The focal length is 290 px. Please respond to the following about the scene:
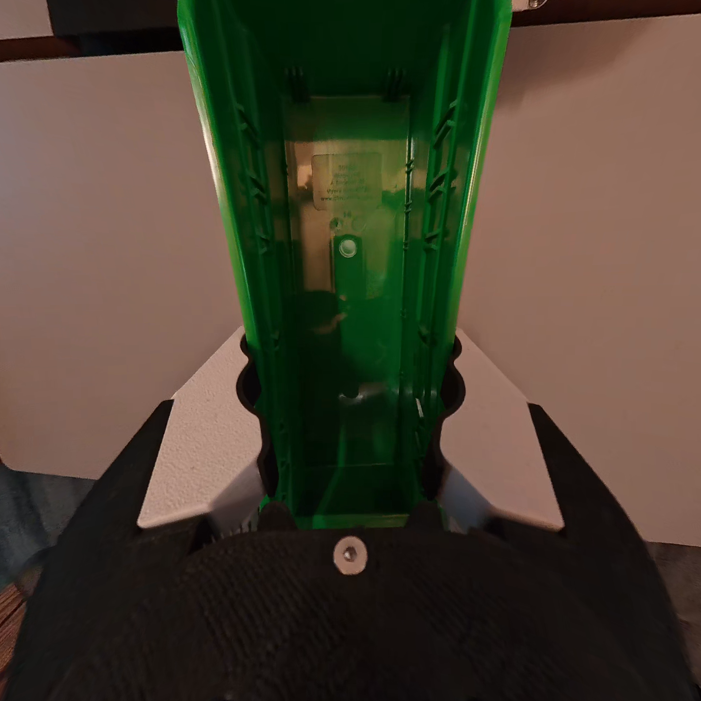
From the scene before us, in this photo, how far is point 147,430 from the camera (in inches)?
3.04

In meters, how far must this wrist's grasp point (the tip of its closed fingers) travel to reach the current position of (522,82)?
0.334

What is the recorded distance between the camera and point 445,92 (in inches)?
5.18

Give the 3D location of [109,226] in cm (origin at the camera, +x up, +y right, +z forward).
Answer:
(16.1, -31.2, 38.1)

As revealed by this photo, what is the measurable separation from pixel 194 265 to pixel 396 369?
0.313 metres

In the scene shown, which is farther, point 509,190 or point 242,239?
point 509,190

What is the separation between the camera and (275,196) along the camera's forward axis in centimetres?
15.9

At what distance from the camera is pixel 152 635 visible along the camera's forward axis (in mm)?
41

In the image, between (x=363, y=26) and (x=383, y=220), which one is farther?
(x=383, y=220)

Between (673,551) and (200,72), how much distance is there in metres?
2.000

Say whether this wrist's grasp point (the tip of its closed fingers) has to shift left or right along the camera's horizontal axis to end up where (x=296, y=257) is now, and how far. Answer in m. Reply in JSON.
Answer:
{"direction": "left", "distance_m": 0.036}

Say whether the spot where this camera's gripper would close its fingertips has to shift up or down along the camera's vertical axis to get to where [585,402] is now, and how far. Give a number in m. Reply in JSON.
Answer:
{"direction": "down", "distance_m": 0.080}

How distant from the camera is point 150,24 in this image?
0.316 m

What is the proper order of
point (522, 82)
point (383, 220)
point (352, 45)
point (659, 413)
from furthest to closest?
point (659, 413)
point (522, 82)
point (383, 220)
point (352, 45)

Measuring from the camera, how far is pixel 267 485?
75mm

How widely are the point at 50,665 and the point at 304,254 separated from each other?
18.9 cm

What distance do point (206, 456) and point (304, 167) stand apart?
0.582 ft

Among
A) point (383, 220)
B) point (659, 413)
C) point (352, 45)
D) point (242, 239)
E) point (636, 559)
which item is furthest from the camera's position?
point (659, 413)

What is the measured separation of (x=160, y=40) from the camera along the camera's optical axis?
0.326 m

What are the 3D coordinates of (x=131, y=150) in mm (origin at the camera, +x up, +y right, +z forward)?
(240, -263, 353)

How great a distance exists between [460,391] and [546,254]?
12.77 inches

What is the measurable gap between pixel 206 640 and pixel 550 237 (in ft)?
1.334

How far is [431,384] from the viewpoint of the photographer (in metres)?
0.143

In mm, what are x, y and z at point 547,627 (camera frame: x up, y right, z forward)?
(-40, 28, 42)

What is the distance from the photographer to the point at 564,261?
32.9cm

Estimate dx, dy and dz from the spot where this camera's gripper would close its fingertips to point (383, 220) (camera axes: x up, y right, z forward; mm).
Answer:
(70, 22, 39)
